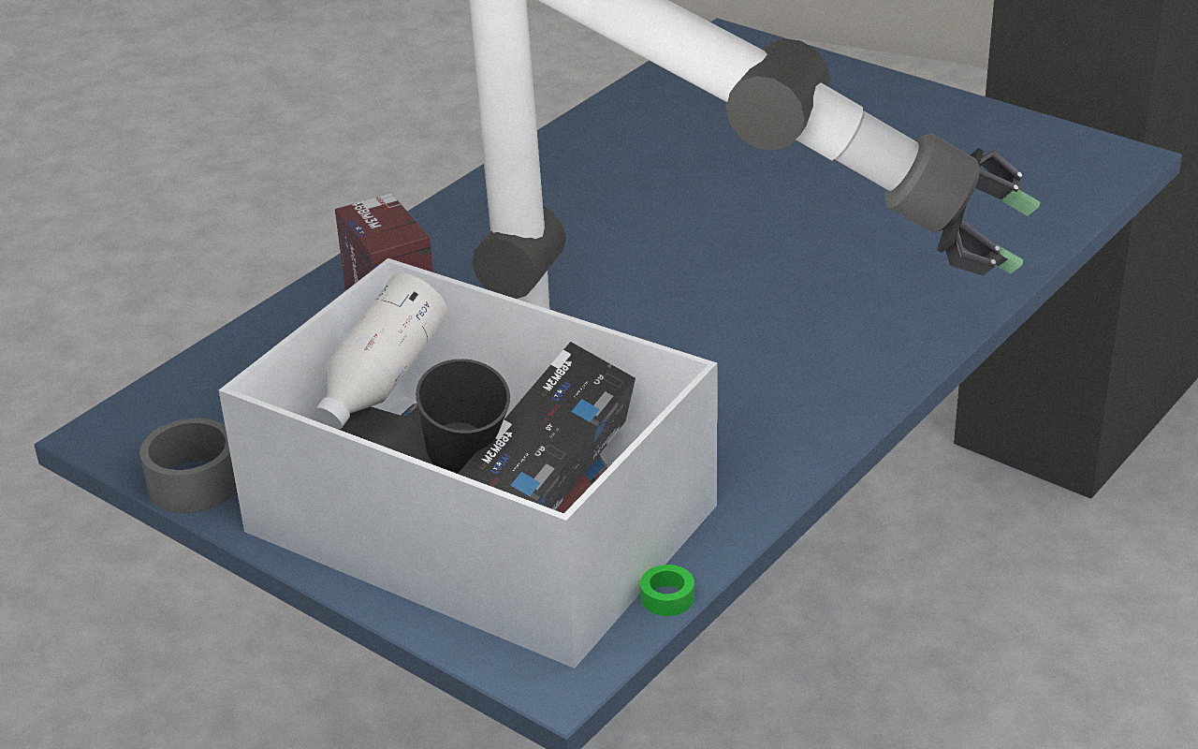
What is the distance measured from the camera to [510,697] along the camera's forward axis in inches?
66.57

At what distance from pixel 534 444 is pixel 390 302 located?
0.212 meters

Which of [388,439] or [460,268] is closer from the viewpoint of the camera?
[388,439]

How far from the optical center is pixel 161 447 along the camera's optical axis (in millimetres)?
1949

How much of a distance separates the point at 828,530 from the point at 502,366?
1264mm

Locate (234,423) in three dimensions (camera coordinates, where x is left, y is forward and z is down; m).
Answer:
(0.338, 1.802, 0.046)

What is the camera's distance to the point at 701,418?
5.909 feet

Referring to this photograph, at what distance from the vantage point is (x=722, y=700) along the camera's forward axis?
279.6 cm

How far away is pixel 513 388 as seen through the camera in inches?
76.98

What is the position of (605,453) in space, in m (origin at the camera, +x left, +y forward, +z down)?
(-0.006, 1.933, 0.079)

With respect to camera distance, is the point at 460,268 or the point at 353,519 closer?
the point at 353,519

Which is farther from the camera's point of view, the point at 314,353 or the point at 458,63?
the point at 458,63

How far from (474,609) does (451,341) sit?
13.00 inches

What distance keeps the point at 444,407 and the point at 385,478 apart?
0.318 feet

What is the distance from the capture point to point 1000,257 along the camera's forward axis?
1.717 meters

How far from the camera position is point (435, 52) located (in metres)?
4.543

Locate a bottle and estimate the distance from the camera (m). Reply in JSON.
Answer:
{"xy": [381, 347], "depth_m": 1.814}

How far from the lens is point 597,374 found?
1805 millimetres
